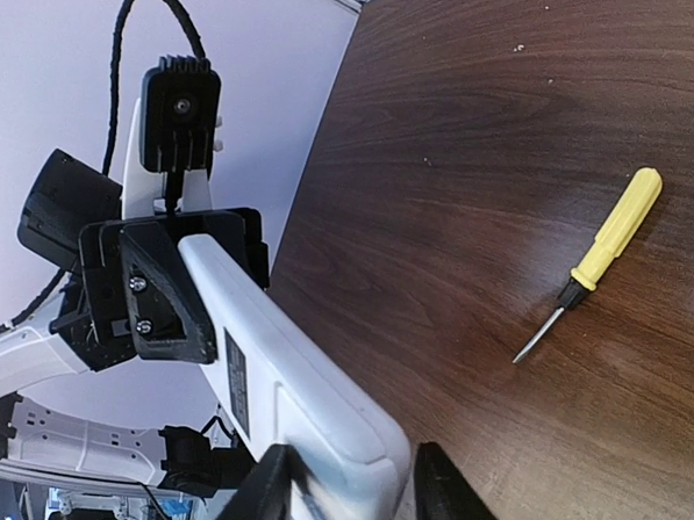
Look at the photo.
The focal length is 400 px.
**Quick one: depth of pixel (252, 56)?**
57.5cm

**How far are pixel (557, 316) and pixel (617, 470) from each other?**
10.4cm

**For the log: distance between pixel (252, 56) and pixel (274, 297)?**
39.2cm

